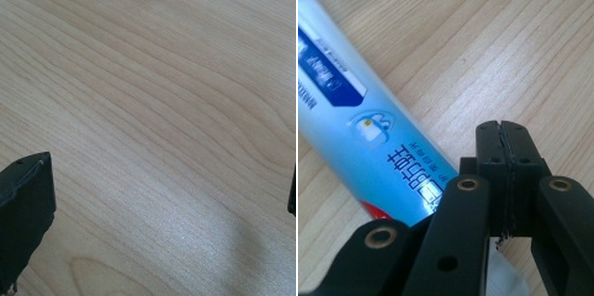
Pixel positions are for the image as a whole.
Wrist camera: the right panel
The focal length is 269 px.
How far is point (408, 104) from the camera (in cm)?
13.7
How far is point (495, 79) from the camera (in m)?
0.145
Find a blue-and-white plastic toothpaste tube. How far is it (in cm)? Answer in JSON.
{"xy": [336, 116], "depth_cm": 10.0}
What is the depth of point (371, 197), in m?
0.102
